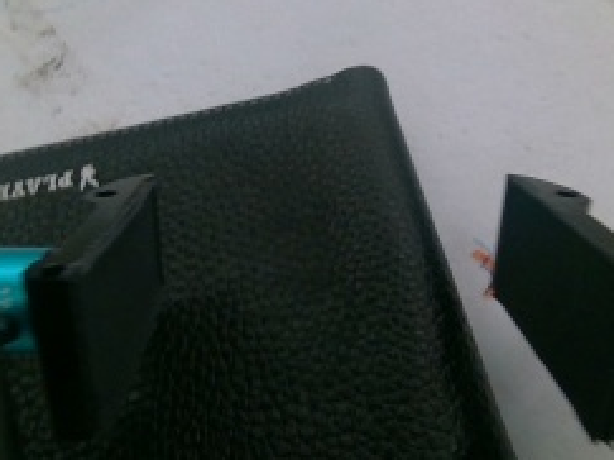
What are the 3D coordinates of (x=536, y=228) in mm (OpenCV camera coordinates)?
(36, 0, 88)

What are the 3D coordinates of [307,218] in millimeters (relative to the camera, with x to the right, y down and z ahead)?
(0, -3, 118)

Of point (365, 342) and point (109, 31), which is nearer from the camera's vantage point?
point (365, 342)

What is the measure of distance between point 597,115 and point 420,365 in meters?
0.08

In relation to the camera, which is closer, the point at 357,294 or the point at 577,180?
the point at 357,294

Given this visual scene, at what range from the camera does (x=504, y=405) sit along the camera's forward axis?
108 mm

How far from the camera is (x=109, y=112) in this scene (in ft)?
0.50

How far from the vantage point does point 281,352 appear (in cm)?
10.4

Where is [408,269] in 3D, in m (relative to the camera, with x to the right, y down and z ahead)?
(0.020, 0.008, 0.110)

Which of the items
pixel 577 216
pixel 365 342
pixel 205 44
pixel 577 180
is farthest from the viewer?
pixel 205 44

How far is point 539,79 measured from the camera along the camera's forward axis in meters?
0.15

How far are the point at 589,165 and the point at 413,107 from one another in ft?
0.15

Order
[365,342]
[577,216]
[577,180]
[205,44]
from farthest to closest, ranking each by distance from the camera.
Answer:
1. [205,44]
2. [577,180]
3. [365,342]
4. [577,216]

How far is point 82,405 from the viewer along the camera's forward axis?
0.224 feet

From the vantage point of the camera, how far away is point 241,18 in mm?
166

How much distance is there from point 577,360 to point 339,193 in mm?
57

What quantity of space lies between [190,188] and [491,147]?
74mm

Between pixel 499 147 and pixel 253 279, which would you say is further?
pixel 499 147

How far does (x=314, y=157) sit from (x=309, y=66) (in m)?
0.04

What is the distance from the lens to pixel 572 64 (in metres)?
0.15

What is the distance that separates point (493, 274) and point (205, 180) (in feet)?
0.21

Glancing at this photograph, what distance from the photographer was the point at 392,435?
96 millimetres

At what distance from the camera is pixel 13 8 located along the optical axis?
0.582 feet
